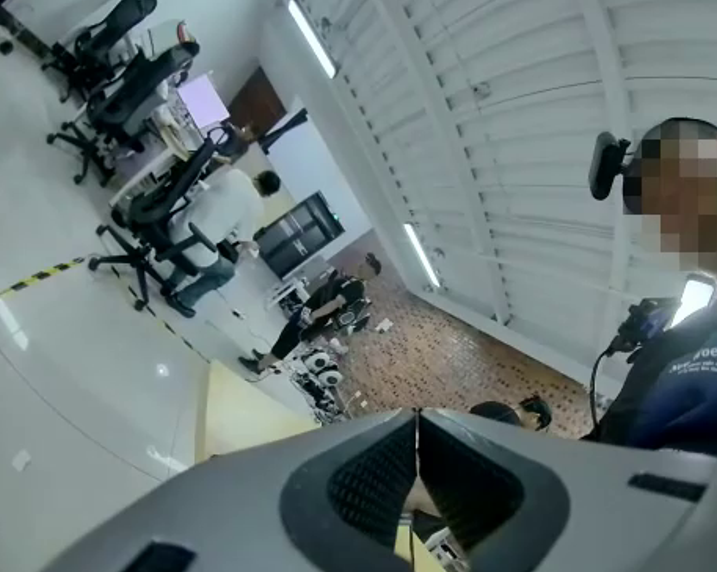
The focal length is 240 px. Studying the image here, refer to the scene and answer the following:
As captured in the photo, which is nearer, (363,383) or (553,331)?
(553,331)

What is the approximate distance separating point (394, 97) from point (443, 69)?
84.3 cm

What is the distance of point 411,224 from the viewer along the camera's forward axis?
126.89 inches

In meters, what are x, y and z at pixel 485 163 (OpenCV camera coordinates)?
(1.183, -1.215, 1.928)

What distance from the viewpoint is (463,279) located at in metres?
3.682

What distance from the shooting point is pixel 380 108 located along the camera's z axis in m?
2.655

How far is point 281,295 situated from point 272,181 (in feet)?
10.063

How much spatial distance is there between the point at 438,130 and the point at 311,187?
6.365 metres

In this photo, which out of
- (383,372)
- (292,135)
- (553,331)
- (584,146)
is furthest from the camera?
(292,135)

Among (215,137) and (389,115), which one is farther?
(389,115)

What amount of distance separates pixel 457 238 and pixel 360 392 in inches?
112.97

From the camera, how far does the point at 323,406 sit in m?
3.008

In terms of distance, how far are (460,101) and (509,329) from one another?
9.978 ft

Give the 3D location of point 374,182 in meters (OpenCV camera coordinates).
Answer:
(0.219, -1.737, 3.806)

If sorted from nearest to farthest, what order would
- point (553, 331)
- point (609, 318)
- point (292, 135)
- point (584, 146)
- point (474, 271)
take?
point (584, 146)
point (609, 318)
point (553, 331)
point (474, 271)
point (292, 135)

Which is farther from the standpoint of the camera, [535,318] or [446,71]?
[535,318]

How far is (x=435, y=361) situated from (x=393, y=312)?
5.300 ft

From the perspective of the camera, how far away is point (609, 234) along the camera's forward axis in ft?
3.946

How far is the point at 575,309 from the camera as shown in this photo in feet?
6.352

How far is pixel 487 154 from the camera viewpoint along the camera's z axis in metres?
1.841

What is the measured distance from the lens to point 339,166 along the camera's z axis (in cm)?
392.9

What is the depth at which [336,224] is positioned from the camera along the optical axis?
28.373 ft

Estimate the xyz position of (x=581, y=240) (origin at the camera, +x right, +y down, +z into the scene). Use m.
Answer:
(1.918, -0.422, 1.489)
